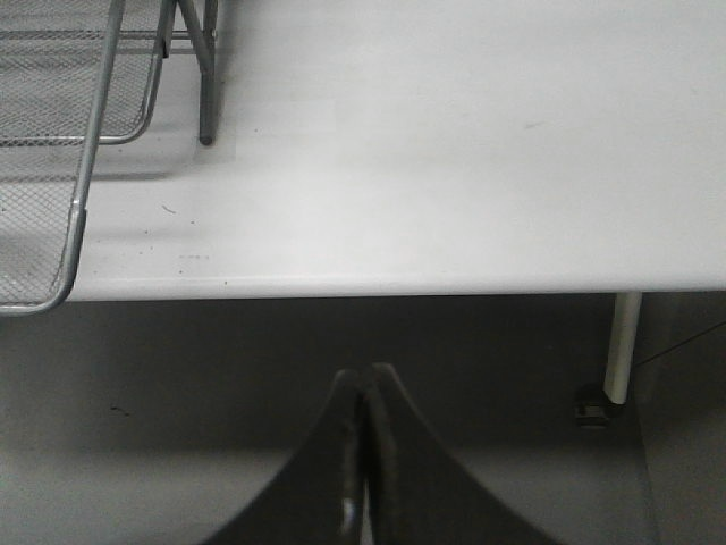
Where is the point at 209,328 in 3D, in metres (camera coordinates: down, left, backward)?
(0.138, 0.300, -1.117)

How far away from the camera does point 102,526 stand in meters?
1.005

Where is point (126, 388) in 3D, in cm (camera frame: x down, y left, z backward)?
(25.0, 45.0, -108.7)

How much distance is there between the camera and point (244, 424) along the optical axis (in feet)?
3.471

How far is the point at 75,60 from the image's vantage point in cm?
43.9

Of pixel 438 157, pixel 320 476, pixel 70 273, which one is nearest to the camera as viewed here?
pixel 320 476

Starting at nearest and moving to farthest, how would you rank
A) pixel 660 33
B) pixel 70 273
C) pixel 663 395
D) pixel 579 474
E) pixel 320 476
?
1. pixel 320 476
2. pixel 70 273
3. pixel 660 33
4. pixel 663 395
5. pixel 579 474

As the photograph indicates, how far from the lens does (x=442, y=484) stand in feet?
0.232

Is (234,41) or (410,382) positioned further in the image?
(410,382)

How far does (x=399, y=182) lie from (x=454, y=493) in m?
0.348

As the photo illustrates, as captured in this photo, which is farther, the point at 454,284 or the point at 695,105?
the point at 695,105

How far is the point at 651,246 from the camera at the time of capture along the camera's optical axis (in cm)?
38.1

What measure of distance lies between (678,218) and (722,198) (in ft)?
0.120

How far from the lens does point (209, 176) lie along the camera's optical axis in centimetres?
41.0

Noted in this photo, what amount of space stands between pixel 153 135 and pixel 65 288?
18.4cm

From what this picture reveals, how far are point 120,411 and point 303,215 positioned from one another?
85.6cm

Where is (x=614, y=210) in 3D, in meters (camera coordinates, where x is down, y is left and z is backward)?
(-0.034, -0.178, -0.392)

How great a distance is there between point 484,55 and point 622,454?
84.6 cm

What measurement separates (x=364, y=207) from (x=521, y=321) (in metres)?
0.794

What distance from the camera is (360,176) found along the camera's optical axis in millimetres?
408

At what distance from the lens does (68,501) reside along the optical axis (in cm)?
102.2

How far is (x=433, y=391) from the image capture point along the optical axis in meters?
1.068

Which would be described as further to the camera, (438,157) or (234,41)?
(234,41)
